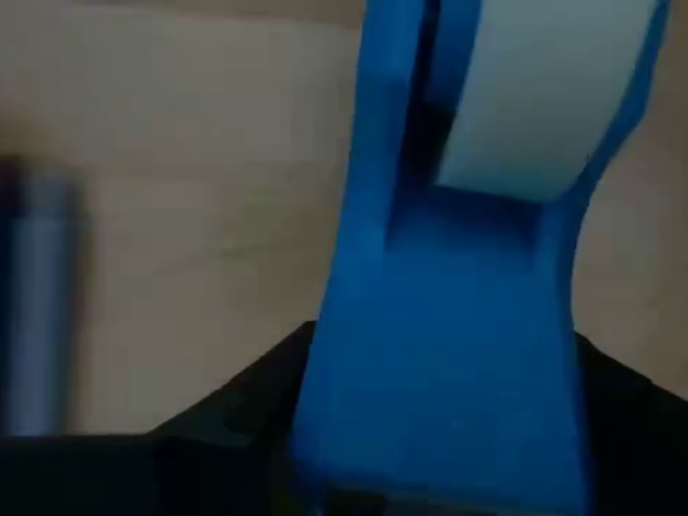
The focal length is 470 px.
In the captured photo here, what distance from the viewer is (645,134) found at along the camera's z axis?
126 mm

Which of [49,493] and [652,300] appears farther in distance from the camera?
[652,300]

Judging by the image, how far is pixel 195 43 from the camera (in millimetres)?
133

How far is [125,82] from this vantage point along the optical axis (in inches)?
5.42

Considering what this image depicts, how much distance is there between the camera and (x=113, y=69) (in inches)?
5.39

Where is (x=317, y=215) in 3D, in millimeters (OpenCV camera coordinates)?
(-8, -13, 144)

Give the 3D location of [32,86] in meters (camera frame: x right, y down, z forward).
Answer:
(-0.089, -0.049, 0.141)

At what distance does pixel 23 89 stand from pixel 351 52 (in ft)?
0.31

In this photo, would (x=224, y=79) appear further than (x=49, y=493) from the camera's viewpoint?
Yes

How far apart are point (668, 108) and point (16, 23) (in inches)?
7.22

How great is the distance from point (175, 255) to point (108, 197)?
2.6 centimetres

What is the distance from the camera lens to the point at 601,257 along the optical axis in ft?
0.45

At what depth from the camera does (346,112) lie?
0.13 m

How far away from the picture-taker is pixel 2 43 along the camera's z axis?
0.454 feet

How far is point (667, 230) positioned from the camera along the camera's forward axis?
5.26 inches

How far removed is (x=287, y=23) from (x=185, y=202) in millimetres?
60

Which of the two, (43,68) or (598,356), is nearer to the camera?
(598,356)

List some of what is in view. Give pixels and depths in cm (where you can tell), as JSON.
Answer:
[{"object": "pen", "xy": [25, 288], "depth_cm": 14.8}, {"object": "blue tape dispenser", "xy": [455, 288]}]
